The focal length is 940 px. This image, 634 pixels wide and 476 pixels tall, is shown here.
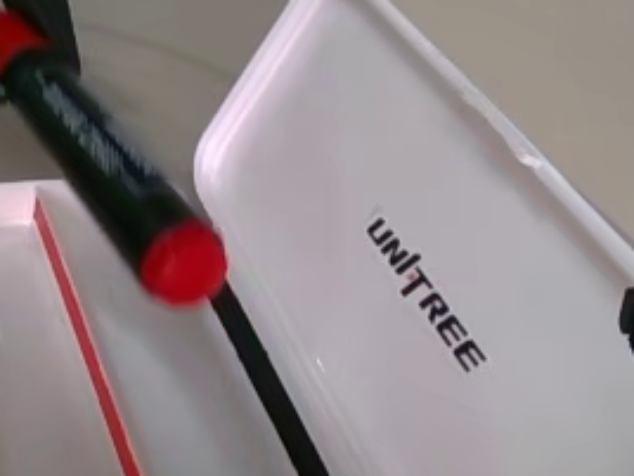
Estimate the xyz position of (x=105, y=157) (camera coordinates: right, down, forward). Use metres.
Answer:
(-0.049, -0.019, 0.215)

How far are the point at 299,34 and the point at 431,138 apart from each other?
7.2 cm

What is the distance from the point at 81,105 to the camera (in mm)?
230

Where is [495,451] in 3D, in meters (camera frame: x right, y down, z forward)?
(0.044, 0.052, 0.233)

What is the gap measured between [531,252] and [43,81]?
131 mm

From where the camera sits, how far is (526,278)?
236 millimetres

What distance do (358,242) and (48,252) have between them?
0.338 feet

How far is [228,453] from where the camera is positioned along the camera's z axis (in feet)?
0.85

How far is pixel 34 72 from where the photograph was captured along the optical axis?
243 millimetres

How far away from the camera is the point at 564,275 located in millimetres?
229

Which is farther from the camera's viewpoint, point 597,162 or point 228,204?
point 597,162

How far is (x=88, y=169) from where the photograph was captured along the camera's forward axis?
8.47 inches

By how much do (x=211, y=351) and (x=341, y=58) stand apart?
0.10 meters

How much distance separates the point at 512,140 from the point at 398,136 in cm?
3.9

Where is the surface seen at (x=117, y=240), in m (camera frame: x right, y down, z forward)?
(-0.045, 0.000, 0.207)

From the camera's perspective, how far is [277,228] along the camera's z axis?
0.30 m

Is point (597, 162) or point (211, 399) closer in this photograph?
point (211, 399)

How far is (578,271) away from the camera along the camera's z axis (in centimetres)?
22.7

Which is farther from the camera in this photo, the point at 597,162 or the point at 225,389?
the point at 597,162

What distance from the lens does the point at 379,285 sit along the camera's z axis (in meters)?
0.27
